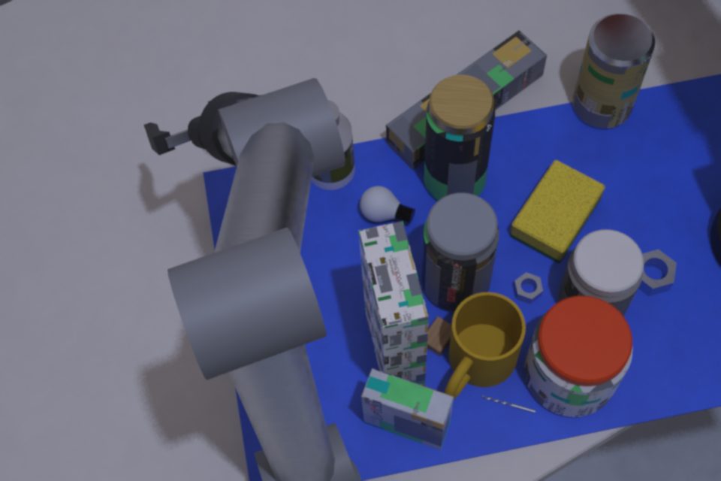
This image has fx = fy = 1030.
From the lens, the surface at 631,65 is about 102 centimetres away.
The surface at 165,52 lies at a distance from the surface at 525,369 of about 56 centimetres.
In camera coordinates, the surface at 525,369 has a depth of 100 centimetres.
The actual distance between the jar near 458,136 and the sponge near 556,211 is close to 15 centimetres.
The sponge near 556,211 has a depth from the camera of 106 centimetres.
